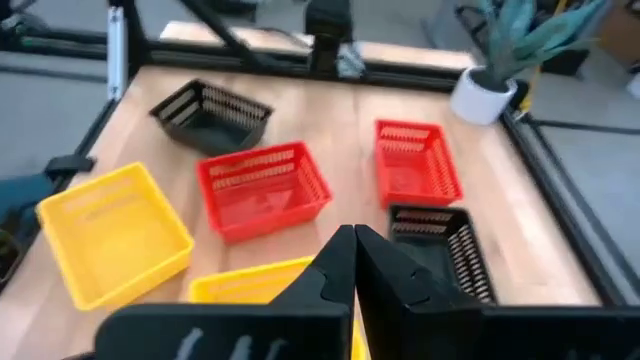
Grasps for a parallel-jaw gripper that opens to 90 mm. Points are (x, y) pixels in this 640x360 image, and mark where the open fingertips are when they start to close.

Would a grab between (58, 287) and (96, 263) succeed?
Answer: Yes

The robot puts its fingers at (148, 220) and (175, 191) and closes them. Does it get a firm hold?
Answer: Yes

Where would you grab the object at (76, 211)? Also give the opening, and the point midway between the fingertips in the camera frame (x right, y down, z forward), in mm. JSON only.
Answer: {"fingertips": [[144, 217], [177, 192]], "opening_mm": 49, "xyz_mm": [-193, 27, 396]}

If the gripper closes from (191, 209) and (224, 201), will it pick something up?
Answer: Yes

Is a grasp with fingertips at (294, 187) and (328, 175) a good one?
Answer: Yes

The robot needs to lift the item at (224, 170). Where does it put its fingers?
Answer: [[281, 206], [297, 240]]

